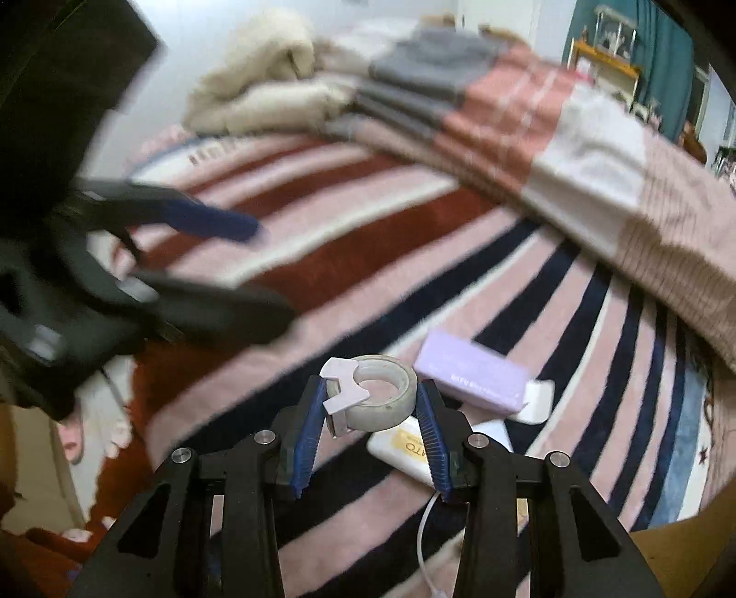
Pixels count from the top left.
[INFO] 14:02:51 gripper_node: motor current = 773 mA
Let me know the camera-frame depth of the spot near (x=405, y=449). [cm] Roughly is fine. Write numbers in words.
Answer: sixteen centimetres
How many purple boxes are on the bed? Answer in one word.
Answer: One
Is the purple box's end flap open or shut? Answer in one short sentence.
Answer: The end flap is open.
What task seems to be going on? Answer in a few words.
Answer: Picking up a roll of tape
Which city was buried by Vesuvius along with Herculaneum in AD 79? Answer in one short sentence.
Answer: Pompeii was buried by the eruption of Vesuvius in AD 79.
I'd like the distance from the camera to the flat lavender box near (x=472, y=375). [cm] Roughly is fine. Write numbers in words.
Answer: eighteen centimetres
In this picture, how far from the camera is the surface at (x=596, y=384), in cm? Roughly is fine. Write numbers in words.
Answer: twenty-one centimetres
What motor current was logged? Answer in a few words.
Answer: 773 mA
